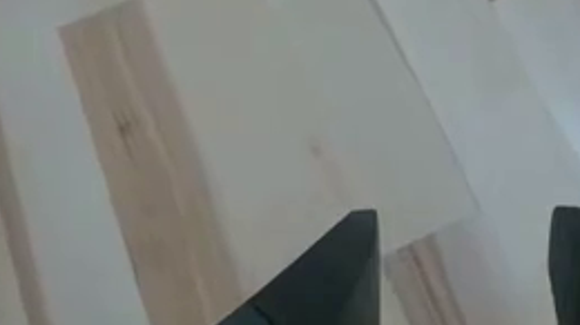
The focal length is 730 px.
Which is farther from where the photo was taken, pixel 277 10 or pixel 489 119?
pixel 277 10

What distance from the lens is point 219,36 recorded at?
1.053 ft

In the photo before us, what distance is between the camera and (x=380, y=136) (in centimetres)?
29.4

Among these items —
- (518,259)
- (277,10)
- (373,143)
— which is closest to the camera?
(518,259)

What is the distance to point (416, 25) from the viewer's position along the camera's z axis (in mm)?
304

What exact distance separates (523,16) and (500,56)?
0.02 metres

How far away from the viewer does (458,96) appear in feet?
0.96

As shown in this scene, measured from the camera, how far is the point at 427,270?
275 millimetres

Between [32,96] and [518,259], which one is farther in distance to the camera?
[32,96]

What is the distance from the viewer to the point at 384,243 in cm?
28.1

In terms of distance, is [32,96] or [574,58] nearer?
[574,58]

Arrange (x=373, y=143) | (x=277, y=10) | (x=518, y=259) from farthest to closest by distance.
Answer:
1. (x=277, y=10)
2. (x=373, y=143)
3. (x=518, y=259)

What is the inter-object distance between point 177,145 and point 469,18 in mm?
134

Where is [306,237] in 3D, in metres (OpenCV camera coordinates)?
(0.007, 0.029, 0.288)

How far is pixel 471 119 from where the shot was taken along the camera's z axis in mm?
288

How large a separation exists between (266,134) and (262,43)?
1.65 inches

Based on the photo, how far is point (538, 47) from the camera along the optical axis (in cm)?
29.0

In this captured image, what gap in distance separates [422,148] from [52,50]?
0.556 feet

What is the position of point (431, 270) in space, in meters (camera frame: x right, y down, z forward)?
(0.054, 0.041, 0.275)

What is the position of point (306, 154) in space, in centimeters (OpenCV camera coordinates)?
(0.8, -0.3, 29.8)

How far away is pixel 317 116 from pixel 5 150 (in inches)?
5.22

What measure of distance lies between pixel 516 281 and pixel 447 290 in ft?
0.09

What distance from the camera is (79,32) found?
1.099 ft
